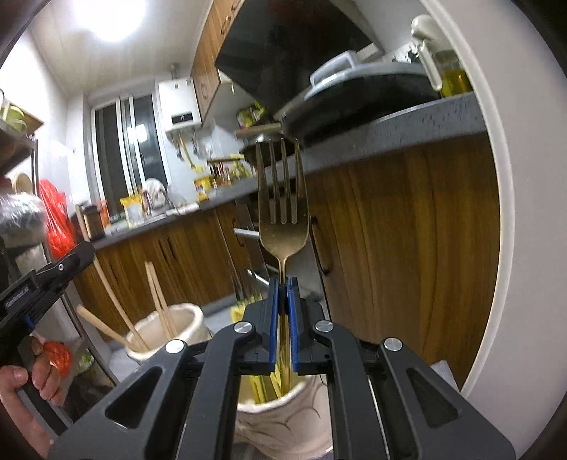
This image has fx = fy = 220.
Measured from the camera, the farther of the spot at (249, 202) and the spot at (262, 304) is the spot at (249, 202).
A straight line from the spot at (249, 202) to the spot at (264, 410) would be 89.7 cm long.
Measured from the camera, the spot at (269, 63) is 93.1 cm away.
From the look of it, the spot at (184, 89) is 160.7 cm from the camera.
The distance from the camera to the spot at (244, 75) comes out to 109.4 cm.
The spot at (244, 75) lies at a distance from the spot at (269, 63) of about 23.8 cm.
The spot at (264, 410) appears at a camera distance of 9.8 cm.
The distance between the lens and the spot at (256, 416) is 10.0 cm.
